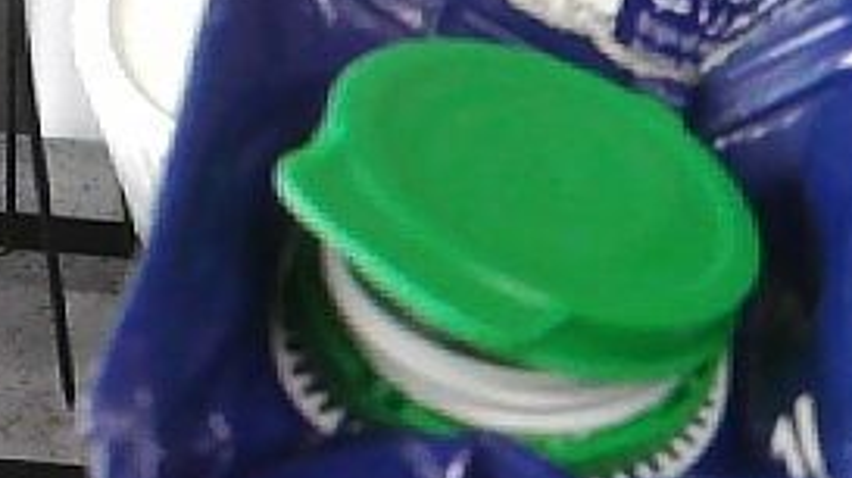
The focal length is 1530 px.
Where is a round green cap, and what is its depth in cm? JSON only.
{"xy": [525, 201], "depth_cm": 8.5}
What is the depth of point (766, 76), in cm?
9.9
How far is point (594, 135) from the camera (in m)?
0.092
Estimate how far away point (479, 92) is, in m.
0.091
